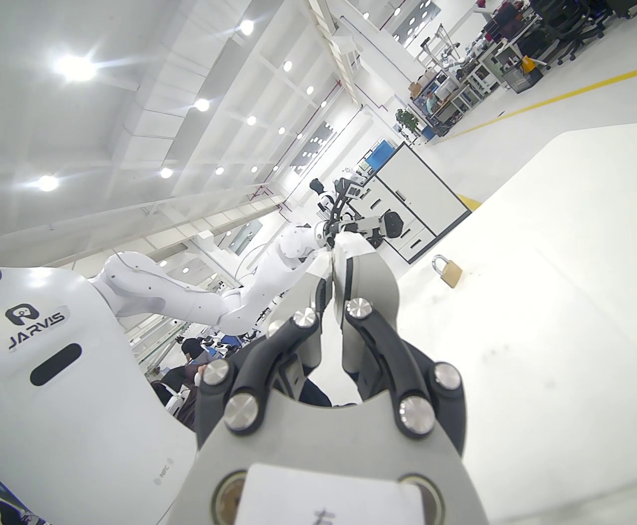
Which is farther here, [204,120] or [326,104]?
[326,104]

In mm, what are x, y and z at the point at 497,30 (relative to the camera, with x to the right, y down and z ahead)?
(2380, -3000, 2994)

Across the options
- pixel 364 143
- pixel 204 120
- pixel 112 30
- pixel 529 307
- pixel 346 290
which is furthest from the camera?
pixel 364 143

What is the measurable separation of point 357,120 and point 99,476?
251.98 inches

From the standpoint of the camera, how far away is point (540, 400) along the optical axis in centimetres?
20.8

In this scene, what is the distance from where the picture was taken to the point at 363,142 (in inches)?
222.43

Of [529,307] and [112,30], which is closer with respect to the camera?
[529,307]

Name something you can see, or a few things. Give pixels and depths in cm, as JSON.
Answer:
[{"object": "padlock", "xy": [448, 271], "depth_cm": 44.5}]

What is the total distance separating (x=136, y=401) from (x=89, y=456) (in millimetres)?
90

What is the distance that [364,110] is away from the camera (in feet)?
18.21

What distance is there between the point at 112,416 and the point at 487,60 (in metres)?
5.37

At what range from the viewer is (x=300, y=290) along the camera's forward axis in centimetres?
10.2

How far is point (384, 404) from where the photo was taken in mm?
60

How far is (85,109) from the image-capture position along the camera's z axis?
2.38 m

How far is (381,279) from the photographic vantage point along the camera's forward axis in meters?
0.10

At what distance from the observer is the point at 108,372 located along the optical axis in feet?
1.09

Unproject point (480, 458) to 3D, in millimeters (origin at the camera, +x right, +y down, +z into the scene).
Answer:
(152, 205, 212)

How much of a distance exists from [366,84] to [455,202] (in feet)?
15.45
